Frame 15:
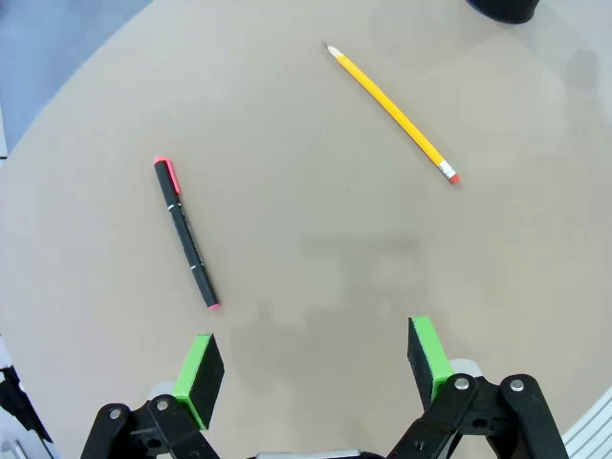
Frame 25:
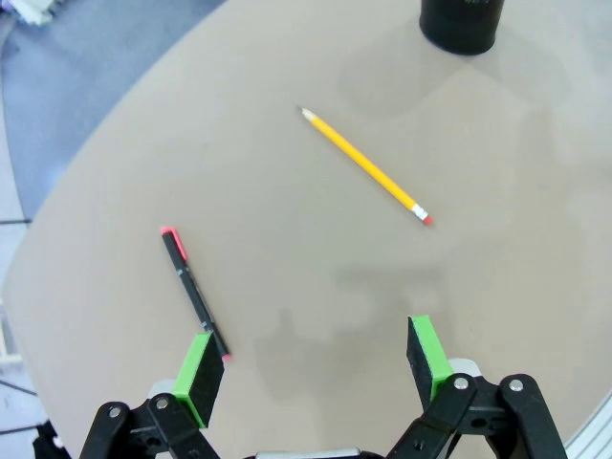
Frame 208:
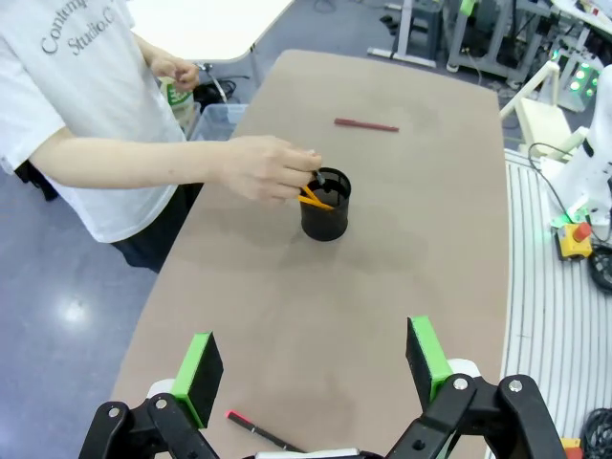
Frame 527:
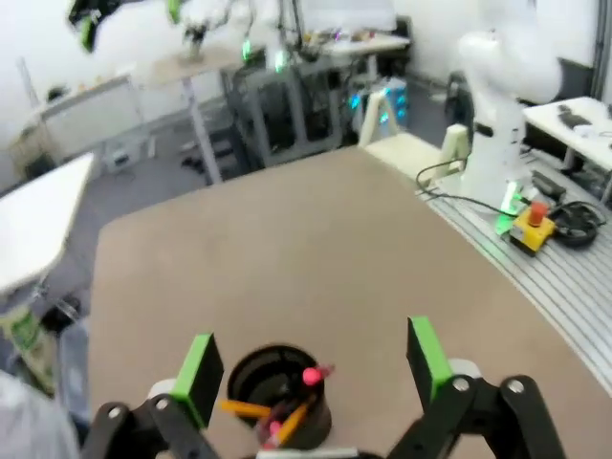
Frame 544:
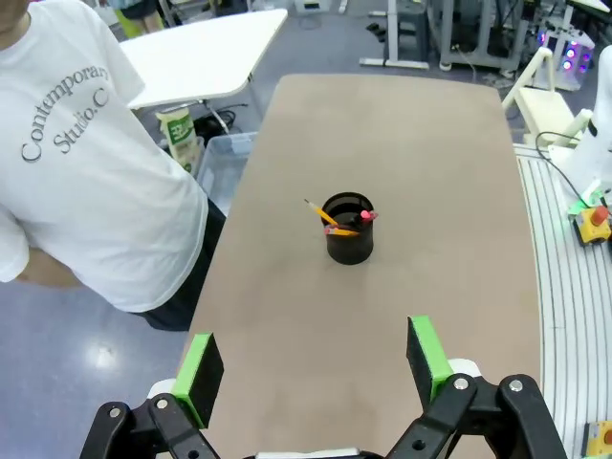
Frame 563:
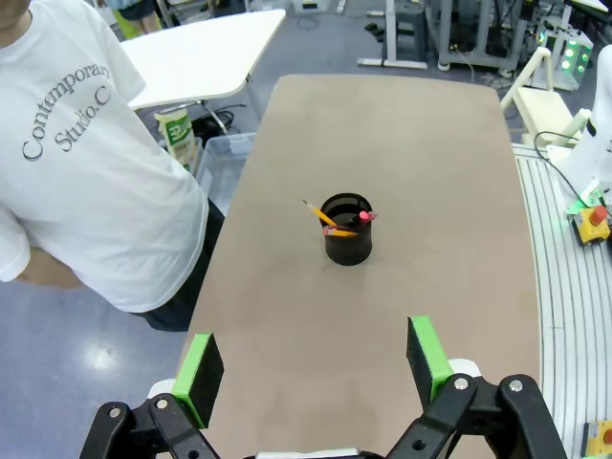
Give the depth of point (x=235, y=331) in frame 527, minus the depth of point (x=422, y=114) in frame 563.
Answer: -32.6 centimeters
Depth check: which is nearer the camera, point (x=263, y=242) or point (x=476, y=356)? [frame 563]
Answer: Point (x=476, y=356)
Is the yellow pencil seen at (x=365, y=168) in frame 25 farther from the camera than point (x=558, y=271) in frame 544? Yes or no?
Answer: No
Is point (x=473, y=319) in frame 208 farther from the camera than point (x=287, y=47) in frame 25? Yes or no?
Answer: Yes
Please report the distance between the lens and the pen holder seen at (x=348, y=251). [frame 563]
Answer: 55.5 centimeters
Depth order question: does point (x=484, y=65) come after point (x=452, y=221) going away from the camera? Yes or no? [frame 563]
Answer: Yes
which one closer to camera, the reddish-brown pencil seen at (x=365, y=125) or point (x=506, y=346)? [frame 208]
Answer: Point (x=506, y=346)
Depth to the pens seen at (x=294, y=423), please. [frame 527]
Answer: 24.2 centimeters
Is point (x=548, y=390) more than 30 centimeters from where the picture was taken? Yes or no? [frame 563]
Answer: Yes
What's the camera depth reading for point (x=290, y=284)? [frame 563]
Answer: 59.2 centimeters
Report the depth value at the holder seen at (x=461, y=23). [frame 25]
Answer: 24.5 centimeters
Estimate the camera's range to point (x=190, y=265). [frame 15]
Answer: 26.6 centimeters
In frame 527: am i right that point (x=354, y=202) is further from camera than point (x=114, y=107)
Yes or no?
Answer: No
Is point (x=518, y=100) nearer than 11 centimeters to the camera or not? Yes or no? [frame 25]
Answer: No
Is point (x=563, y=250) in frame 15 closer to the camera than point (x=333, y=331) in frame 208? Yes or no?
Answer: Yes
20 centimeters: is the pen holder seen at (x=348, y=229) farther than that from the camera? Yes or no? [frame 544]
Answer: Yes
